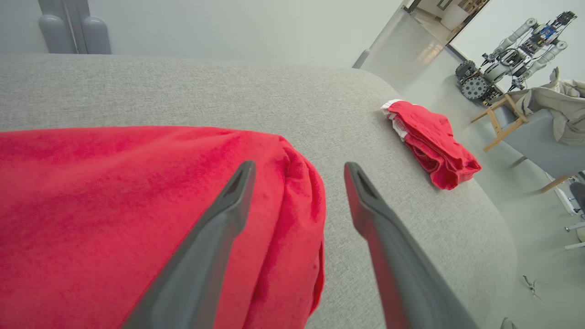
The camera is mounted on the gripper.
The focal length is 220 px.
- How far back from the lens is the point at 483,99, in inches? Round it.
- Roughly 90 inches.
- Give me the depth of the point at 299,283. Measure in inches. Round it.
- Roughly 5 inches.
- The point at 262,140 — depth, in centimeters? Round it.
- Roughly 16 centimeters.
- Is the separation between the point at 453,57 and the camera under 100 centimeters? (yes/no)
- No.
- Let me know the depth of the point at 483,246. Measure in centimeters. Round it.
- Roughly 31 centimeters.
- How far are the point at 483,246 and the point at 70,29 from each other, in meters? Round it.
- Roughly 0.83 meters.
